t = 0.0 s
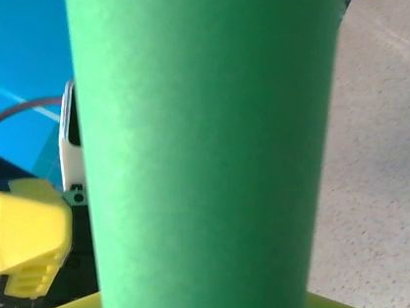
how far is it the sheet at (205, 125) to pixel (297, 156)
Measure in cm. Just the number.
1.2
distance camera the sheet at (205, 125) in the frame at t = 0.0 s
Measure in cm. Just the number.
4.1
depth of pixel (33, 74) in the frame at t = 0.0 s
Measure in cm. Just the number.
68.9
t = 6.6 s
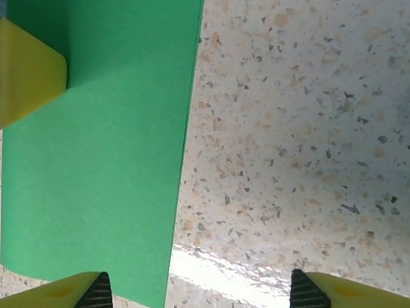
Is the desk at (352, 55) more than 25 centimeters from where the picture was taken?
No
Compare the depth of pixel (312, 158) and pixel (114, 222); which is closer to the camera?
pixel (312, 158)
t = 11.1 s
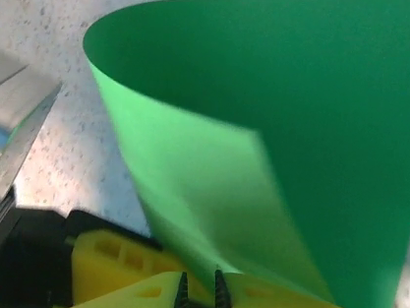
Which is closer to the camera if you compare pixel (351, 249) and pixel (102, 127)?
pixel (351, 249)
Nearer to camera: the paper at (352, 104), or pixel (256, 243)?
paper at (352, 104)
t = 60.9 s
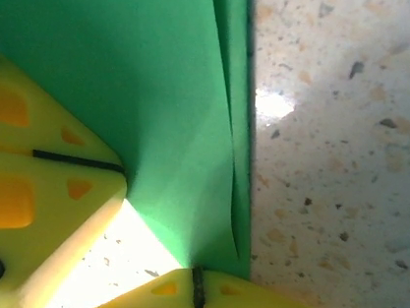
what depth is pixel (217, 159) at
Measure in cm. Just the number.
7.3
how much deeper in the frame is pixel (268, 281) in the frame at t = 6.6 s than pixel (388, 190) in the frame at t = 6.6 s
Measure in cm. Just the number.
2.2
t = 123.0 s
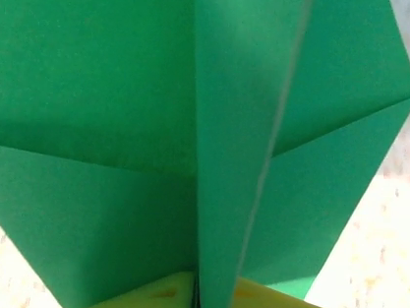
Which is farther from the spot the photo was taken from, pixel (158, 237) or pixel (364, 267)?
pixel (364, 267)
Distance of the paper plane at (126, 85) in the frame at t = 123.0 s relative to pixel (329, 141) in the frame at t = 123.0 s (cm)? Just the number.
4.2
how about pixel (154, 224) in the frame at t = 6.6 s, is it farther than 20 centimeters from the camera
No
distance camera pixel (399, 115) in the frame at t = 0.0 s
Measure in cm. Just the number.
50.0
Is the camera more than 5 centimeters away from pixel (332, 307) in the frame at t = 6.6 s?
Yes
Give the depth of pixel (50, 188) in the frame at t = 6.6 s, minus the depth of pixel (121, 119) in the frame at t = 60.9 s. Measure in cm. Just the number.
10.4
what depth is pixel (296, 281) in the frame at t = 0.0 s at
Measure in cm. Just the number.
5.0
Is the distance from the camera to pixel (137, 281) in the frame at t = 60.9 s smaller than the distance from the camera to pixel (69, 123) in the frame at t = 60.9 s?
No
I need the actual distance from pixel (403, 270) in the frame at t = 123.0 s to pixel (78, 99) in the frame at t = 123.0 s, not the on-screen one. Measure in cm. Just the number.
11.6
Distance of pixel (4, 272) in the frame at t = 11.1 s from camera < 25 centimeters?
Yes
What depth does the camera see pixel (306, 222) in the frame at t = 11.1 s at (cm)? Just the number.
12.1
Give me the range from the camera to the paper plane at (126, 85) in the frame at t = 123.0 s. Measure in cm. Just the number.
7.0
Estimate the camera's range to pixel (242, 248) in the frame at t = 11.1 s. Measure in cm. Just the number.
13.7
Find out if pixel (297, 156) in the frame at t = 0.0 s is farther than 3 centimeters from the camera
Yes
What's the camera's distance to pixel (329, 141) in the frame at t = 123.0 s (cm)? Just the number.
8.0
